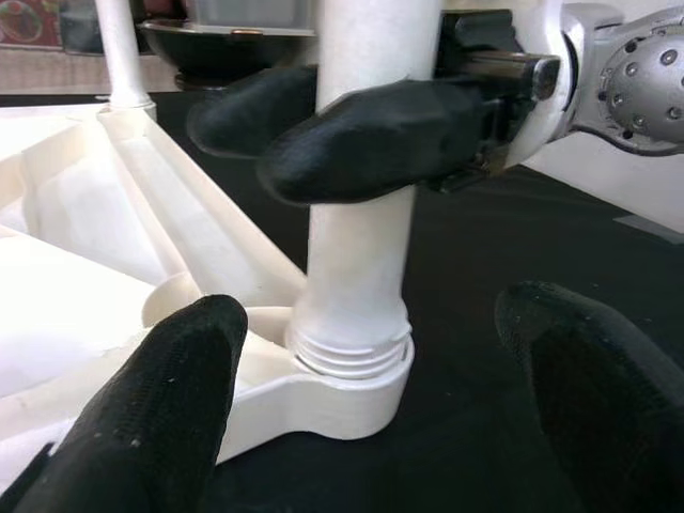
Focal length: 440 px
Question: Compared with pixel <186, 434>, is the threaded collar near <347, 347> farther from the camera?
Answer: yes

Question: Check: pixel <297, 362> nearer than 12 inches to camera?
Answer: yes

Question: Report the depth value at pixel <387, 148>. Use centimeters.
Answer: Pixel <387, 148> sits 11.0 centimeters from the camera.

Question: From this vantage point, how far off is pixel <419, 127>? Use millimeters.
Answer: The distance from the camera to pixel <419, 127> is 121 millimeters.

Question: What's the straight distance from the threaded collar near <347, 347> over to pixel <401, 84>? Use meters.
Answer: The distance of the threaded collar near <347, 347> from pixel <401, 84> is about 0.111 meters.

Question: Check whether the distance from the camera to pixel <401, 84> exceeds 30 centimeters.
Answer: no

